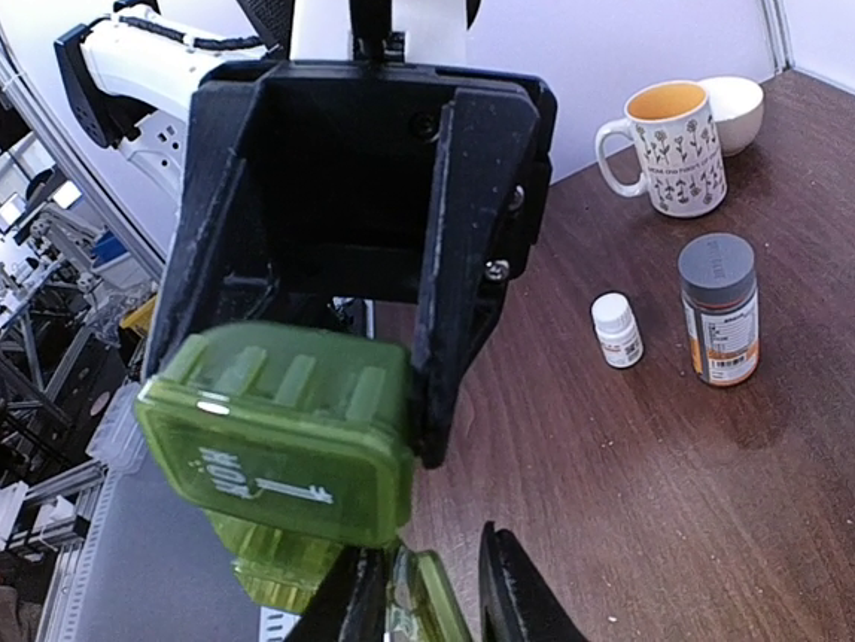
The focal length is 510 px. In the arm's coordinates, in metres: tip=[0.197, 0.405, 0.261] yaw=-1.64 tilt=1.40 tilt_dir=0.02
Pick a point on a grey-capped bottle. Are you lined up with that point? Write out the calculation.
Grey-capped bottle: pixel (718, 310)
Where the gripper would land if lowered straight down: (432, 551)
Gap right in the image ≈ 0.127 m
Gap up in the image ≈ 0.174 m
Image right, in the arm's axes = (cos(yaw), sin(yaw)) = (cos(-1.64), sin(-1.64)) = (-0.069, -0.998)
Image up, in the arm's axes = (-sin(yaw), cos(yaw)) = (0.998, -0.069)
Move = gap right × image right + gap up × image up = 0.127 × (-0.069, -0.998) + 0.174 × (0.998, -0.069) = (0.165, -0.139) m
New position = tip + move = (0.197, 0.405) + (0.165, -0.139) = (0.362, 0.266) m
Length of the move = √(0.165² + (-0.139)²) = 0.216 m
Lined up (within 0.02 m)? 0.216 ≥ 0.02, so no
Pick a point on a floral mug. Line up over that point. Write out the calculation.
Floral mug: pixel (671, 151)
Where the gripper would land if lowered straight down: (432, 551)
Gap right in the image ≈ 0.184 m
Gap up in the image ≈ 0.372 m
Image right, in the arm's axes = (cos(yaw), sin(yaw)) = (cos(-1.64), sin(-1.64)) = (-0.069, -0.998)
Image up, in the arm's axes = (-sin(yaw), cos(yaw)) = (0.998, -0.069)
Move = gap right × image right + gap up × image up = 0.184 × (-0.069, -0.998) + 0.372 × (0.998, -0.069) = (0.359, -0.209) m
New position = tip + move = (0.197, 0.405) + (0.359, -0.209) = (0.556, 0.196) m
Length of the move = √(0.359² + (-0.209)²) = 0.415 m
Lined up already (within 0.02 m)? 0.415 ≥ 0.02, so no
